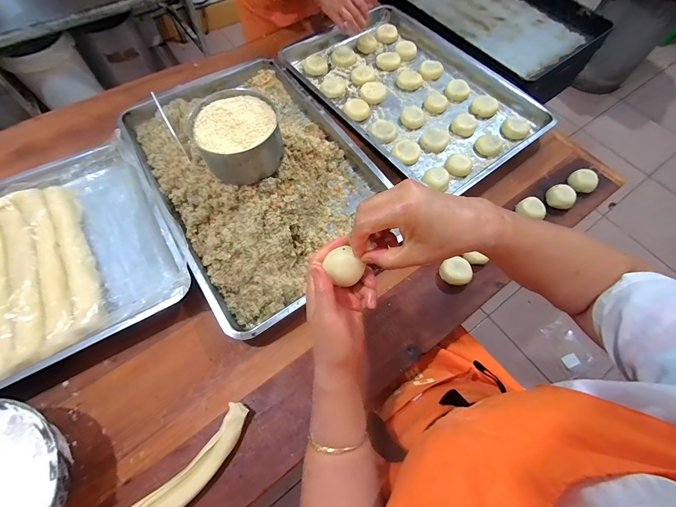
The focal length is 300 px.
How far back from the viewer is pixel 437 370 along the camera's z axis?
0.548 meters

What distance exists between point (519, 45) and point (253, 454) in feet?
4.068

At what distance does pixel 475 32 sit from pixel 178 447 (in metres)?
1.271

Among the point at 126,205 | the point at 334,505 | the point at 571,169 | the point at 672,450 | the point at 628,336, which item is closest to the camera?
the point at 672,450

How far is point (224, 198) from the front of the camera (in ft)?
1.693

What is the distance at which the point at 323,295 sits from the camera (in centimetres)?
30.3

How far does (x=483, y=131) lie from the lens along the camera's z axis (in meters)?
0.722

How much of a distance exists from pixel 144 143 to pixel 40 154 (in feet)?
0.782

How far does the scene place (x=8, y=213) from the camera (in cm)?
55.5

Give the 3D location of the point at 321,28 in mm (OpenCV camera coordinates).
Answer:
(-49, -662, 891)

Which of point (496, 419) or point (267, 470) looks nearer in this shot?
point (496, 419)

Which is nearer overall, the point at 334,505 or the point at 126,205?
the point at 334,505

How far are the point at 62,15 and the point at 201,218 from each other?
1360 millimetres

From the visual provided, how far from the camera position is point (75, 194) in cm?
59.4

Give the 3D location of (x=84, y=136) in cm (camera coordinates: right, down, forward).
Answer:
(-56.7, -26.1, 67.7)

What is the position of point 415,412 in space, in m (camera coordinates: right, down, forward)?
(0.111, 0.226, 0.429)

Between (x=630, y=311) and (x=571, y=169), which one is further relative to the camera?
(x=571, y=169)

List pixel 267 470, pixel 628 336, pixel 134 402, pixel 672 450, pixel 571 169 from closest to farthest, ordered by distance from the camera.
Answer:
pixel 672 450, pixel 628 336, pixel 267 470, pixel 134 402, pixel 571 169

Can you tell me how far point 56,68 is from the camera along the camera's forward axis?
1.377 m

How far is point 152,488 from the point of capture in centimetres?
41.9

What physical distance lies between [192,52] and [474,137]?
215.1 cm

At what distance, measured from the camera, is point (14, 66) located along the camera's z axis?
1307mm

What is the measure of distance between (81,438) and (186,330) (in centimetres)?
20.1
